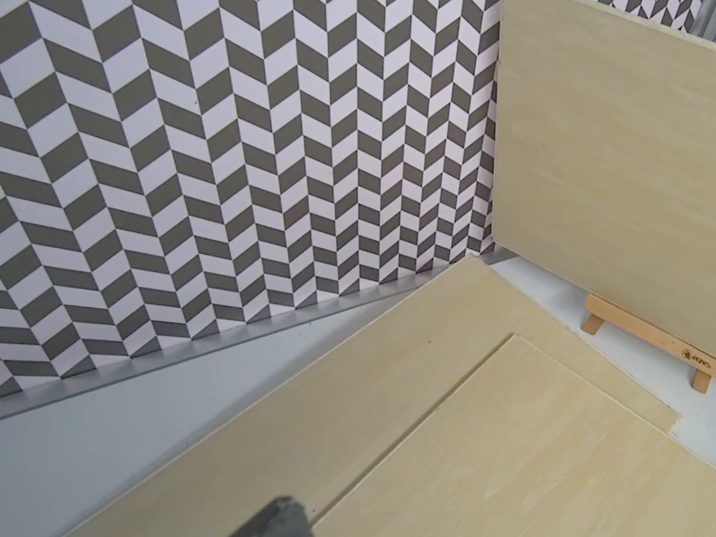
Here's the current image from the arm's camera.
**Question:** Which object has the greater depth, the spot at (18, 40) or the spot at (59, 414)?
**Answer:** It's the spot at (59, 414).

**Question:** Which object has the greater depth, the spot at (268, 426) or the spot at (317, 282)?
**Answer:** It's the spot at (317, 282).

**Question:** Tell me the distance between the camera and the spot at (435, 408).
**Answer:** The spot at (435, 408) sits about 472 mm away.

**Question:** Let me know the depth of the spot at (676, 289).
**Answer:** About 468 mm from the camera.

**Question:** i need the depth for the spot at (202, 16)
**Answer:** Looks like 425 mm.

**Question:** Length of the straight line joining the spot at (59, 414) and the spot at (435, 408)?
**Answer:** It's about 340 mm.

